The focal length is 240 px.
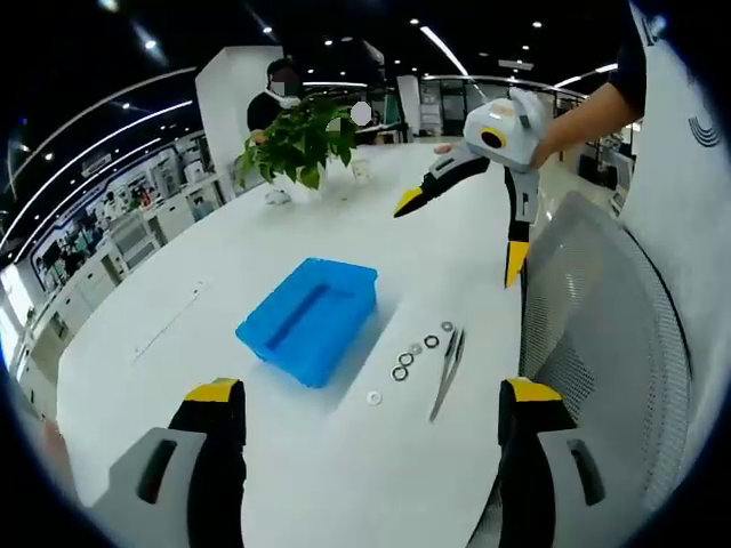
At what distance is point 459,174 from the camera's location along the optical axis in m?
0.265

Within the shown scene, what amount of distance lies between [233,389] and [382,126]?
1.882m

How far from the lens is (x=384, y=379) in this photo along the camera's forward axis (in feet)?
0.808

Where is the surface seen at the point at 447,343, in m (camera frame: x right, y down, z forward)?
(0.093, 0.081, 0.271)

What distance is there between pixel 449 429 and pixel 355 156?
4.664 ft

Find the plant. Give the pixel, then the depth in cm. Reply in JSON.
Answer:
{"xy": [299, 135], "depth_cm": 53.3}

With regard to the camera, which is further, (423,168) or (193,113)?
(193,113)

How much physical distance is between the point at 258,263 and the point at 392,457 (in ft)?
1.471

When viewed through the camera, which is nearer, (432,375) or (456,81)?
(432,375)

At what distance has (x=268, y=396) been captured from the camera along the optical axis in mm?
239

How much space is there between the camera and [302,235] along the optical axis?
21.76 inches

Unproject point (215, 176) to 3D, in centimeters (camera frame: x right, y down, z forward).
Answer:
(-201.3, -129.8, 248.9)

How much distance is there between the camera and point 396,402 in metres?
0.223

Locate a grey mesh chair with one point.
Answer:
(594, 341)

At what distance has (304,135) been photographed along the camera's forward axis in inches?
20.64

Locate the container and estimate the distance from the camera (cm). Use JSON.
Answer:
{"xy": [307, 317], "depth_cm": 33.2}

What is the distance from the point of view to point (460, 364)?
24.4cm

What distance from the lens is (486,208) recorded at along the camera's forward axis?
0.549 meters

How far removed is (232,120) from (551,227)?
13.528 feet

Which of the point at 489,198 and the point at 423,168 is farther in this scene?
the point at 423,168
